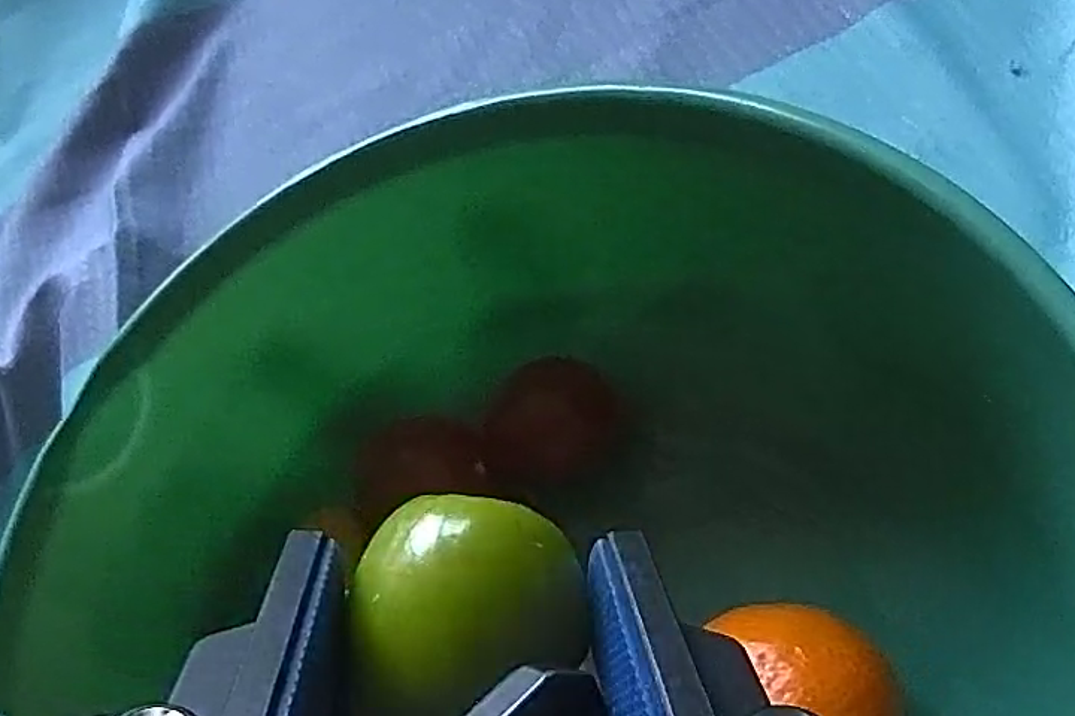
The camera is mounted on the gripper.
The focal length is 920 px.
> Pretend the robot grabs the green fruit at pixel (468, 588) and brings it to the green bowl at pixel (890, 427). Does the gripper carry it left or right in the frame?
right
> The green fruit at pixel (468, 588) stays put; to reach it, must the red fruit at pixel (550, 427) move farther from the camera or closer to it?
closer
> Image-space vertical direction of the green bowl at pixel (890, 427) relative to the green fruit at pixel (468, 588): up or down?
up
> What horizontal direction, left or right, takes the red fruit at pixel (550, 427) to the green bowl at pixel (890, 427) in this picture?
right
